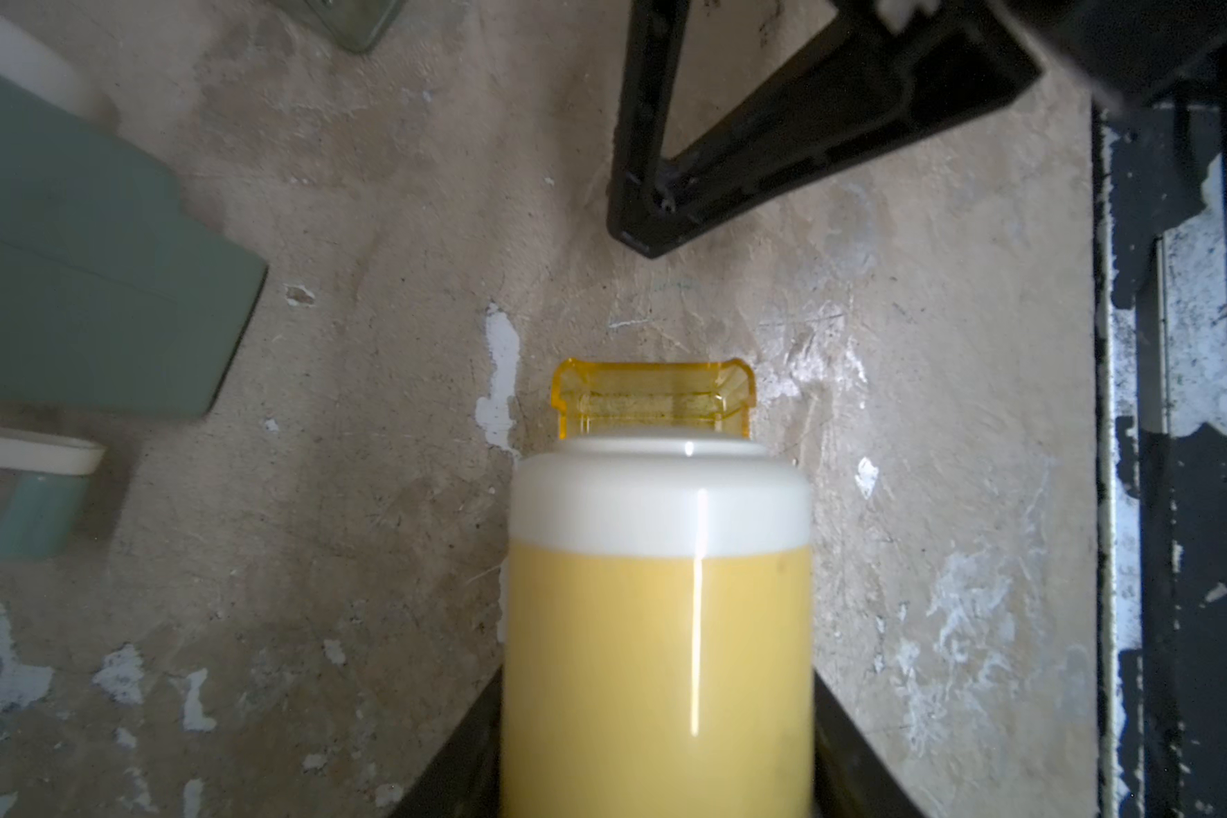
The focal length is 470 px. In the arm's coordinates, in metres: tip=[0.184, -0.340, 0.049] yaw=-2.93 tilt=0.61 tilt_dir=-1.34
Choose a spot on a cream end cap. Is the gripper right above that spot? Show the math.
Cream end cap: pixel (659, 648)
Going straight down, the gripper lands at: (662, 613)
Gap right in the picture ≈ 0.001 m
Gap up in the picture ≈ 0.015 m (measured parallel to the ground, though from here the point appears below the landing spot)
Picture right, in the arm's axes = (cos(yaw), sin(yaw)) = (cos(-2.93), sin(-2.93)) = (-0.978, -0.210)
Picture up, in the arm's axes = (-sin(yaw), cos(yaw)) = (0.210, -0.978)
Move = gap right × picture right + gap up × picture up = 0.001 × (-0.978, -0.210) + 0.015 × (0.210, -0.978) = (0.002, -0.015) m
Target = tip + move = (0.184, -0.340) + (0.002, -0.015) = (0.186, -0.355) m
Length of the move = √(0.002² + (-0.015)²) = 0.015 m
Lined up (within 0.02 m)? 0.015 < 0.02, so yes
